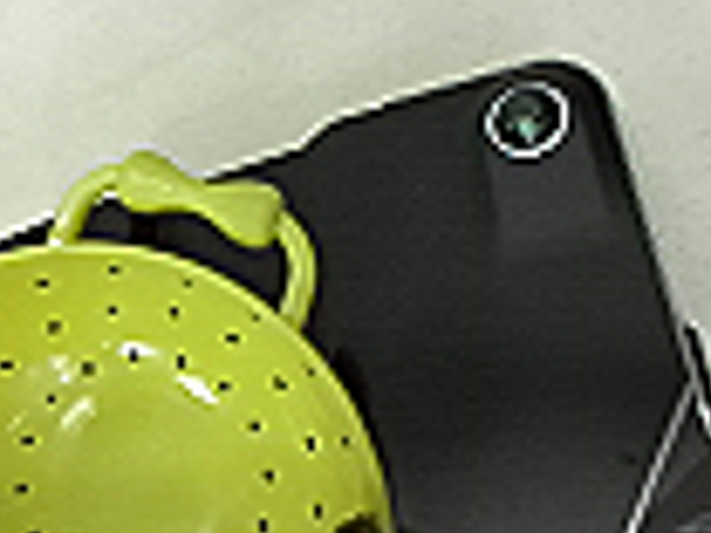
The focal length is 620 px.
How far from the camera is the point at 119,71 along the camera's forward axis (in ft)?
3.04

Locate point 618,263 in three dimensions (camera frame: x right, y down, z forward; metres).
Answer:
(0.166, -0.002, 0.412)

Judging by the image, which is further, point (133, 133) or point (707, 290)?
point (133, 133)

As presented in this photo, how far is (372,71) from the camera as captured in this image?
0.79 m

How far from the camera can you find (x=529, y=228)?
1.428 ft

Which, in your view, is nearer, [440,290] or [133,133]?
[440,290]

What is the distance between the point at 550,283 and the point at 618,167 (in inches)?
3.55

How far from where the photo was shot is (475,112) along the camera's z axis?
467mm

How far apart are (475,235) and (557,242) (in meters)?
0.05

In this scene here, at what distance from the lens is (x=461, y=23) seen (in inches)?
30.21

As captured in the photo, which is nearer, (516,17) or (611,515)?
(611,515)

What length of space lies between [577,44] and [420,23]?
0.22 meters

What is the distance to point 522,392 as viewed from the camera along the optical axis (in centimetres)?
40.7

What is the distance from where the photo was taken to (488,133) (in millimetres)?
456

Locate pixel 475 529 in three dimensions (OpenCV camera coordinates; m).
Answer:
(0.074, 0.164, 0.392)

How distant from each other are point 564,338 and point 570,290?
32mm

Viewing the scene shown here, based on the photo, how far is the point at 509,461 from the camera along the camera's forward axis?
397mm

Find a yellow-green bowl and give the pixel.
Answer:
(85,440)
